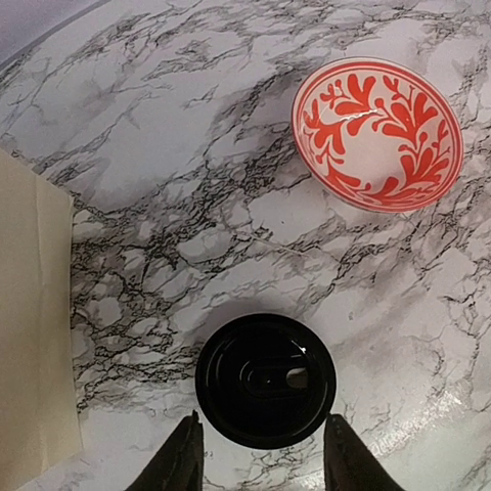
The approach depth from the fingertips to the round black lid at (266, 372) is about 10.7 centimeters.
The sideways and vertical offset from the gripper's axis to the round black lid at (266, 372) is 0.3 centimeters right and 8.0 centimeters down.
